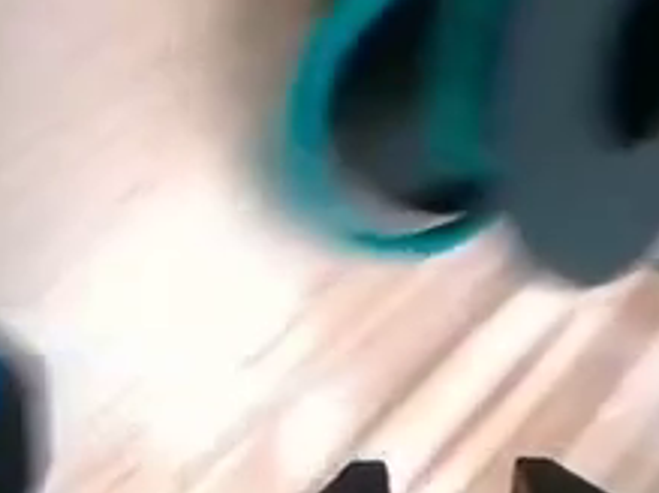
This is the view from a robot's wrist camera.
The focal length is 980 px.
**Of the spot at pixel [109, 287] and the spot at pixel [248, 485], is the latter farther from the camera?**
Yes.

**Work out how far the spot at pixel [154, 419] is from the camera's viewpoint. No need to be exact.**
About 135 mm.

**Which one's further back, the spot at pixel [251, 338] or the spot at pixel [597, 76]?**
My answer is the spot at pixel [251, 338].

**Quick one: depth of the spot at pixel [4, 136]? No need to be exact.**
It's roughly 100 mm from the lens.

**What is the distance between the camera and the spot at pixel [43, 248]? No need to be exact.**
Estimated at 109 mm.

